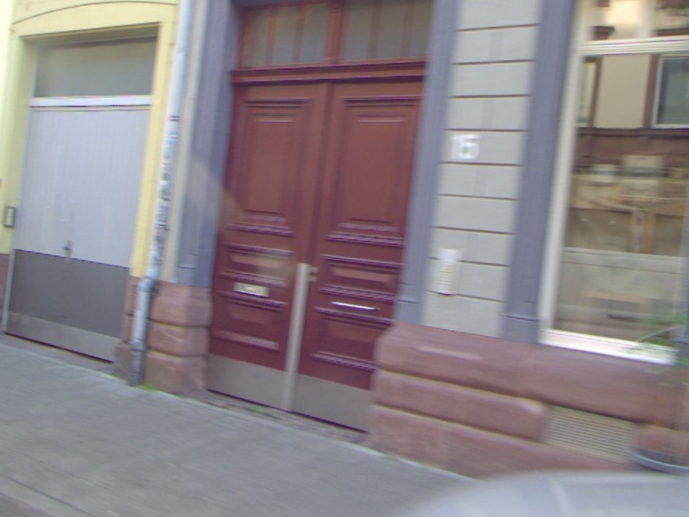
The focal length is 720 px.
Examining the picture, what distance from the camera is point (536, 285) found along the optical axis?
5.18 m

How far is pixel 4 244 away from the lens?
8.84 m

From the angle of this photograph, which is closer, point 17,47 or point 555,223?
point 555,223

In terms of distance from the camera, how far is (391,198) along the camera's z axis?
6.18 meters

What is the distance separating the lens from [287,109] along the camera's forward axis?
6.80 m

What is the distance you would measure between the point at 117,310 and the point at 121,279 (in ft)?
1.09

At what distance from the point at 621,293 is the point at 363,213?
224 centimetres

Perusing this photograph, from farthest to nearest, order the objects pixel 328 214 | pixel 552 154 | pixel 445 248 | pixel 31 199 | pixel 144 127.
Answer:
pixel 31 199
pixel 144 127
pixel 328 214
pixel 445 248
pixel 552 154

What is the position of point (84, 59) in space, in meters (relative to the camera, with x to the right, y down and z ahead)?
(-3.03, -2.23, 8.52)

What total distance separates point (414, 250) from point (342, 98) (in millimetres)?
1652

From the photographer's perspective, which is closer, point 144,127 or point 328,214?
point 328,214

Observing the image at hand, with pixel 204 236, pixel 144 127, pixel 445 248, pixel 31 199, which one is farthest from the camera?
pixel 31 199

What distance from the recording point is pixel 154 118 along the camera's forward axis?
7.45 m

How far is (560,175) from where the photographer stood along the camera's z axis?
5340mm

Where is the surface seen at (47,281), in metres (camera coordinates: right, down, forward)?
(-3.49, 0.26, 8.56)

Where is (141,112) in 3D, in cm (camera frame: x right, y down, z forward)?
(-219, -151, 787)

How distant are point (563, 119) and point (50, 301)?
617cm

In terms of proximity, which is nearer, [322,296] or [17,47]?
[322,296]

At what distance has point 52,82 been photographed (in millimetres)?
9102

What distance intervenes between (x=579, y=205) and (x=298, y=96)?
8.88ft

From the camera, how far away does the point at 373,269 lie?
6184mm

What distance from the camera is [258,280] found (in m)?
6.84

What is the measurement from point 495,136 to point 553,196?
61 centimetres
